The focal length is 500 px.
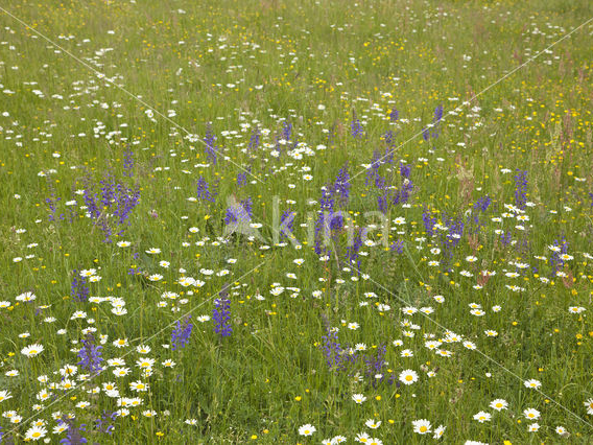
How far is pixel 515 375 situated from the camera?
111 inches

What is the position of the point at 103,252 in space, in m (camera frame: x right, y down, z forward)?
(-1.47, 0.23, 3.88)

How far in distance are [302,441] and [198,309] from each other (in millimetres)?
1177

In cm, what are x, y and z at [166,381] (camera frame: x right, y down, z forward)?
(-72, 88, 281)

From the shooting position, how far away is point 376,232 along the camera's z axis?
407cm

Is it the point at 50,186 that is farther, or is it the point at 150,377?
the point at 50,186

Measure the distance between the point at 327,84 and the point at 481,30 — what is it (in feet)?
15.4

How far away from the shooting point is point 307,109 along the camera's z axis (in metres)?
6.57

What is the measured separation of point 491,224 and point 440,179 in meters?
0.94

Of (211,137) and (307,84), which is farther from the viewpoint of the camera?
(307,84)

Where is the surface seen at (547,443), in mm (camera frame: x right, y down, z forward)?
(1238, 1089, 2468)

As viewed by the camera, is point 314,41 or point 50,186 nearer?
point 50,186

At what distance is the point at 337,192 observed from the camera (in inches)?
167

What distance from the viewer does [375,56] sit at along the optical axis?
863 centimetres

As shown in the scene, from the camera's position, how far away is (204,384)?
2831mm

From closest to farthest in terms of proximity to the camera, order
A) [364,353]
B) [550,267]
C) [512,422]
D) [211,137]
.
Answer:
[512,422] < [364,353] < [550,267] < [211,137]

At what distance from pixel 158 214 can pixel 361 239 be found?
1777 millimetres

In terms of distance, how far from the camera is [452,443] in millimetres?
2437

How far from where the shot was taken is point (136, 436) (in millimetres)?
2482

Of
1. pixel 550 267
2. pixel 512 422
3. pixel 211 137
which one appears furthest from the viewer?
pixel 211 137

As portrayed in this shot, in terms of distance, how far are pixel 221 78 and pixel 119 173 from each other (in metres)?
2.95

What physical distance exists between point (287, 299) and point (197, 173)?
2.07m

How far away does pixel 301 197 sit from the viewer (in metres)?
4.68
